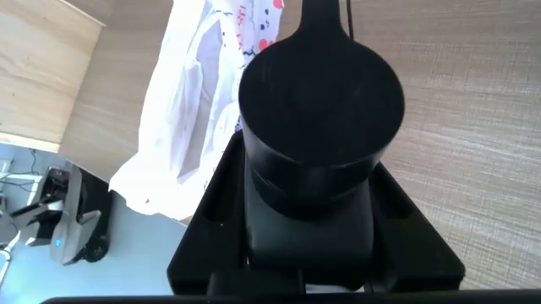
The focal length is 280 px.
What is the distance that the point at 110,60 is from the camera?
2.060 ft

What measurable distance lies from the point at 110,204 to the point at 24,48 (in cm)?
126.0

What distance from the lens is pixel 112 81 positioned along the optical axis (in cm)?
60.4

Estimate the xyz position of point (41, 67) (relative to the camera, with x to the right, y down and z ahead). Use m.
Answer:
(-0.504, -0.181, 0.597)

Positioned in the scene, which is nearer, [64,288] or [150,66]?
[150,66]

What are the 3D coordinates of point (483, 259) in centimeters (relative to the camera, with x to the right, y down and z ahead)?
(19.7, 10.2, 25.1)

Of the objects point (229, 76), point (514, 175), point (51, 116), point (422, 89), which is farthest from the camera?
point (51, 116)

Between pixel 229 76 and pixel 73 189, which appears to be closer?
pixel 229 76

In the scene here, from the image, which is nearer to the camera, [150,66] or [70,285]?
[150,66]

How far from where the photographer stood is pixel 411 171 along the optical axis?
11.57 inches

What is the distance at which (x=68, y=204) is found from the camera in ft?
4.92

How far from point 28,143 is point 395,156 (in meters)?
0.76

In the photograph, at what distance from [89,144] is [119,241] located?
1153 mm

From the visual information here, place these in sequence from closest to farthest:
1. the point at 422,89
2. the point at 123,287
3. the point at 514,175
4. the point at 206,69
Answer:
the point at 514,175 → the point at 422,89 → the point at 206,69 → the point at 123,287

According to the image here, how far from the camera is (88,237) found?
1.52 m

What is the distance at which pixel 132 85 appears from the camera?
565mm

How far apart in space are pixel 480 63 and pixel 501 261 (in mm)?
194

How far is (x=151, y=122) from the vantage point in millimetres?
434

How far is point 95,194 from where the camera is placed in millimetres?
1533

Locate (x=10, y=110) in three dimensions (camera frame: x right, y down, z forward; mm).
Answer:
(-551, -85, 574)

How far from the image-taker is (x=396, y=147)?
30.5 cm

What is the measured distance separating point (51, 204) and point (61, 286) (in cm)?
59.8

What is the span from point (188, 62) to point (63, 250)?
1.56 meters
